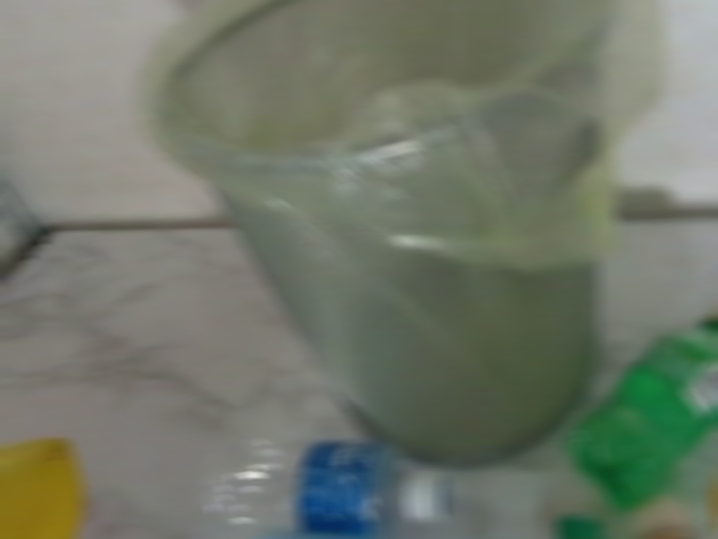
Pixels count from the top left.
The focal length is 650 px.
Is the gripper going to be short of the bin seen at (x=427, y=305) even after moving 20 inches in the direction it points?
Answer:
No.
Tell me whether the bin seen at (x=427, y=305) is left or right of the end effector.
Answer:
Right.
